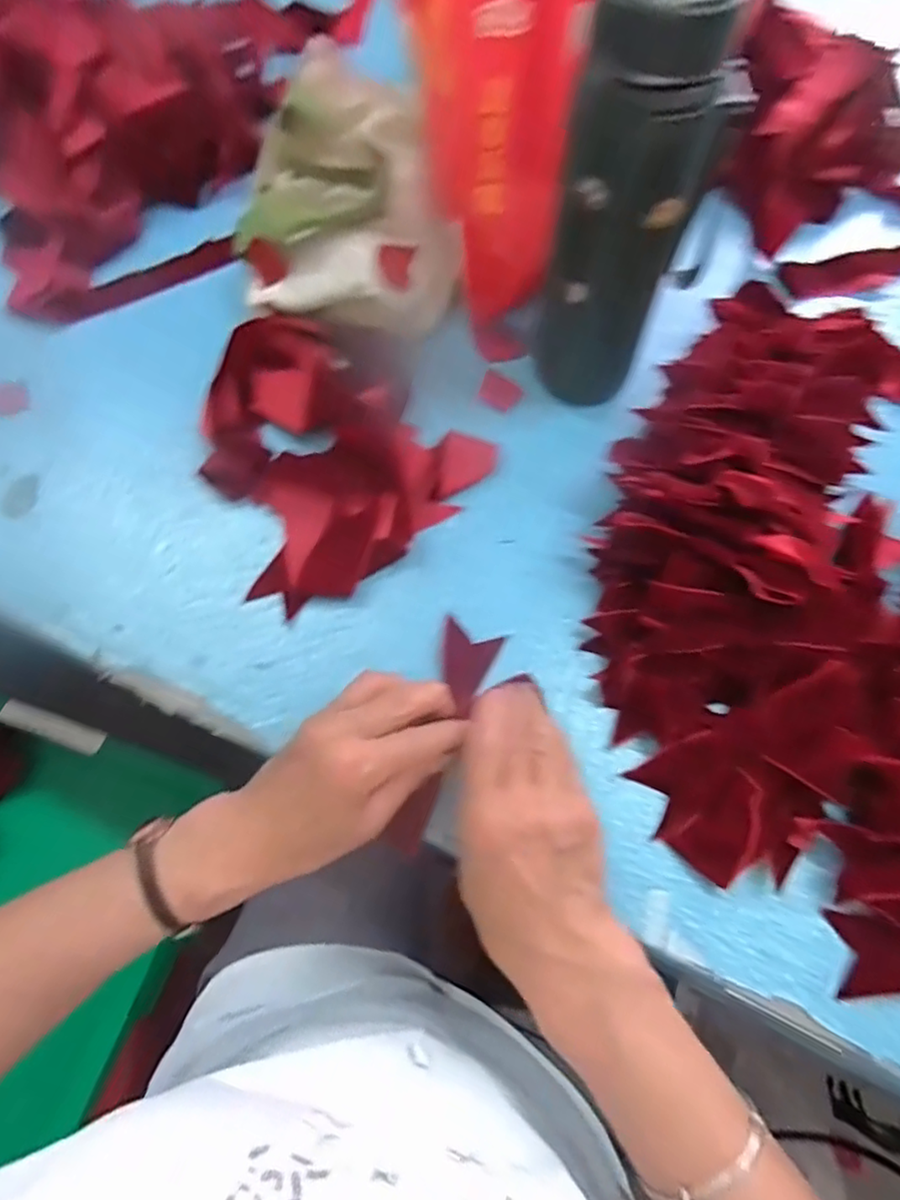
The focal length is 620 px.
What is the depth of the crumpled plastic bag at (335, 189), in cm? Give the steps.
Opposite edges: (330, 41), (331, 324)
True size ≈ 23.9 cm
Size in the image = √((331 - 330)² + (324 - 41)²) = 283 px
Distance from the camera = focal length · true size / size in the image = 620 · 23.9 / 283 = 52.4 cm
